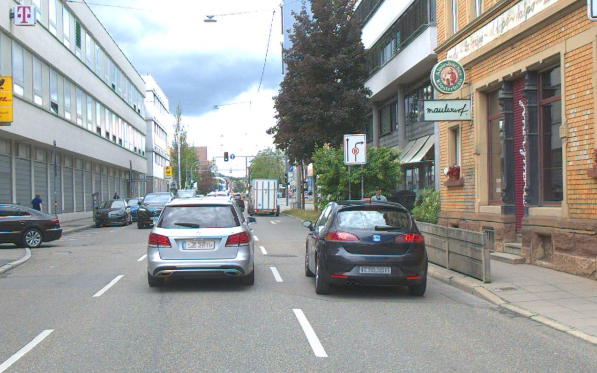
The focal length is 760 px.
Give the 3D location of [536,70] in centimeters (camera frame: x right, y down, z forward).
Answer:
(472, -218, 1531)

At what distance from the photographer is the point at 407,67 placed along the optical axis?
38183 mm

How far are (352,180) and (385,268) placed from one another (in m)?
20.0

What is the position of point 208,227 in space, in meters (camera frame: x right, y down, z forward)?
(-1.43, 0.62, 11.98)

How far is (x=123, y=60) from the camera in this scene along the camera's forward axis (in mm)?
64957

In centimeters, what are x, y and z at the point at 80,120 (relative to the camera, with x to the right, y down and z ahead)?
(-1350, -392, 4635)

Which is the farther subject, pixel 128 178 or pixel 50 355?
pixel 128 178

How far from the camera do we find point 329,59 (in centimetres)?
4020

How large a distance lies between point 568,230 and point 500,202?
4.26 m

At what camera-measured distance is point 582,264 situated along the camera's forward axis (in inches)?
510

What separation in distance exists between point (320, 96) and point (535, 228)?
86.4ft

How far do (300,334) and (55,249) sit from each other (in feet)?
56.3

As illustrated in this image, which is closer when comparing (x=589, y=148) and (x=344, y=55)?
(x=589, y=148)

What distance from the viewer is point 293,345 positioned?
25.5ft

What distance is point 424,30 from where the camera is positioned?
34.9 metres

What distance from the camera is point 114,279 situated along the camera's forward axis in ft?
47.1

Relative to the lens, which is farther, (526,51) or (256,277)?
(526,51)

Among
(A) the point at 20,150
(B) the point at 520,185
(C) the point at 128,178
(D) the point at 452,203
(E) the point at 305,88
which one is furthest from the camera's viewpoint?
(C) the point at 128,178

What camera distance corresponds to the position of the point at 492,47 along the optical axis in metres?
17.0

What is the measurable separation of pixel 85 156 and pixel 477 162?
112ft

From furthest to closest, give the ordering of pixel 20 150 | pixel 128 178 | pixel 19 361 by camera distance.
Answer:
pixel 128 178 → pixel 20 150 → pixel 19 361

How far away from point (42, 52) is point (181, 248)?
25.9m

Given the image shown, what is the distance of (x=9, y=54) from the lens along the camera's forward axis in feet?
103
